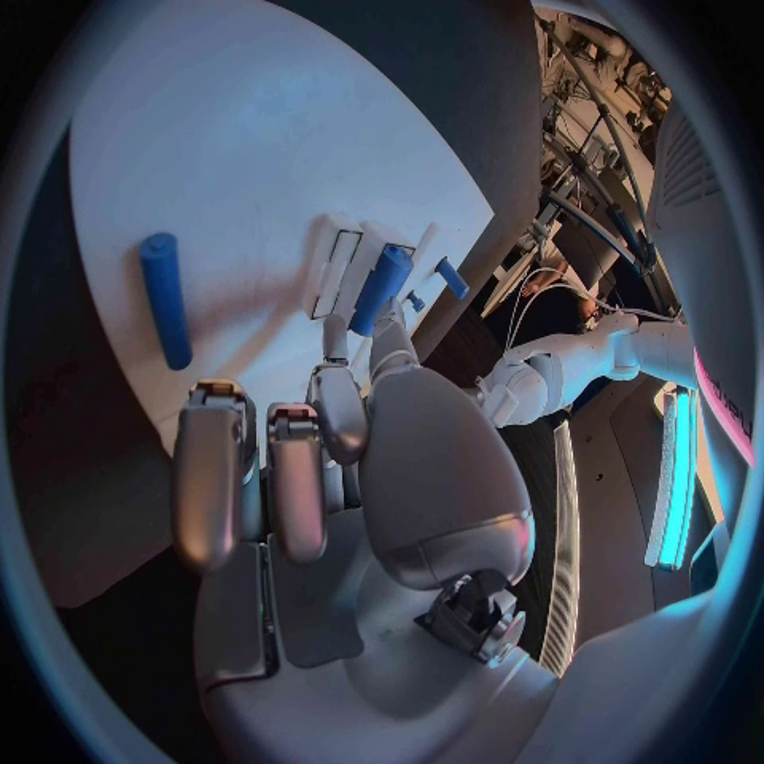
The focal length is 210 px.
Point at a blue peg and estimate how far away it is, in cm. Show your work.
Pixel: (382, 287)
Endpoints: (367, 282), (395, 297)
Apparent size = √((395 − 367)² + (297 − 282)²) = 32 px
Actual size ≈ 2.1 cm
Distance = focal length × actual size ÷ apparent size = 210 × 2.1 ÷ 32 = 13.8 cm
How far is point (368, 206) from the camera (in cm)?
11.5
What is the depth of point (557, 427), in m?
2.449
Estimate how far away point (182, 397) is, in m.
0.104
